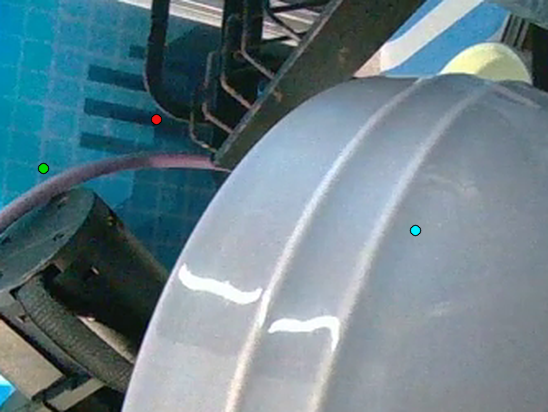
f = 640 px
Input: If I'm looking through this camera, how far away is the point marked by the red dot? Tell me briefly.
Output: Depth: 86.7 cm.
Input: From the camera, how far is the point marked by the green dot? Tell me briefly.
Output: About 81.8 cm from the camera.
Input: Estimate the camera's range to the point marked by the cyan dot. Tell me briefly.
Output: It's about 6.8 cm away.
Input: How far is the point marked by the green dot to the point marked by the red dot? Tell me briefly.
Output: Roughly 15.0 cm.
